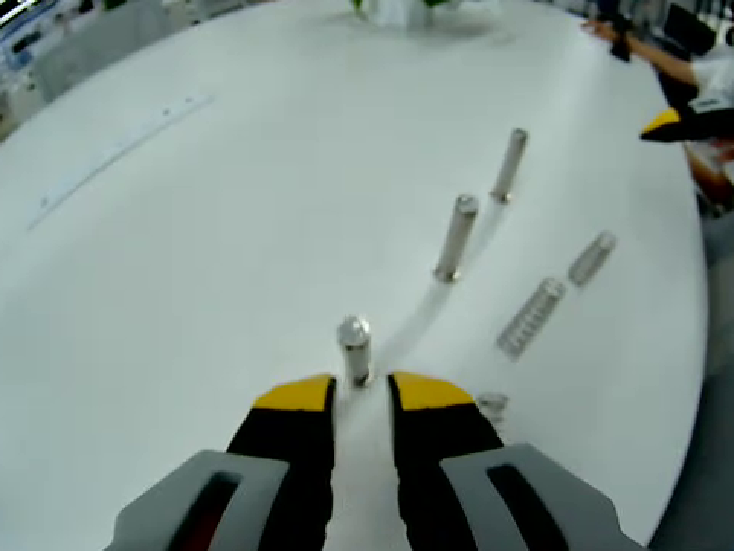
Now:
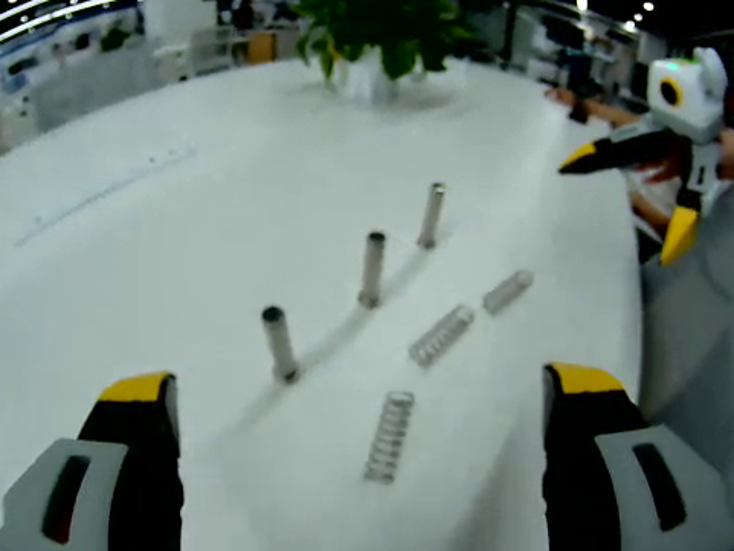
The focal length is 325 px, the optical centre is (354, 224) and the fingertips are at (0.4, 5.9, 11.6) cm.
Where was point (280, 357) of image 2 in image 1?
[353, 364]
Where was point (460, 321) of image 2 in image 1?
[549, 297]
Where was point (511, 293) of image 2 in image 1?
[595, 261]
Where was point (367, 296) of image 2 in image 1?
[443, 270]
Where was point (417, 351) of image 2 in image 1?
[506, 338]
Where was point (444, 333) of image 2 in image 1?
[534, 313]
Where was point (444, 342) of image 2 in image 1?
[534, 324]
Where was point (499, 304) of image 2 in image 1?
[585, 274]
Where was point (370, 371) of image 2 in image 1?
[455, 364]
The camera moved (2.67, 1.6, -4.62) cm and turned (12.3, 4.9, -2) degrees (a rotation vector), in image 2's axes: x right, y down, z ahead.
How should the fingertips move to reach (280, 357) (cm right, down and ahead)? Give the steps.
Same point in image 1: (353, 364)
Lens distortion: small
Corrected for the turn = (353, 364) rotated by (-12.3, -4.9, 2) degrees = (316, 457)
Shift in y = 457 - 357 = 100 px
Pixels from centre = 457 - 224 = 233 px
Depth = (focal length * move down - pixels from centre * move ahead) / shift = (325 * 1.6 - 233 * (-4.62)) / 100 = (520 - (-1076.46)) / 100 = 1596.46 / 100 = 16.0 cm
Right of the camera: about -4.0 cm
Down from the camera: about 7.1 cm
Offset = (right, down, depth) - fingertips = (-4.0, 7.1, 16.0) - (0.4, 5.9, 11.6) = (-4.4, 1.2, 4.4) cm
Would the fingertips close on that exact spot? no
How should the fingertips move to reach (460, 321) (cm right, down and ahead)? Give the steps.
Same point in image 1: (549, 297)
Lens distortion: too large to triangulate
Estimated depth: about 20.3 cm
Right of the camera: about 7.1 cm
Down from the camera: about 6.5 cm
Offset = (right, down, depth) - fingertips = (7.1, 6.5, 20.3) - (0.4, 5.9, 11.6) = (6.7, 0.6, 8.7) cm
Would the fingertips close on that exact spot? no
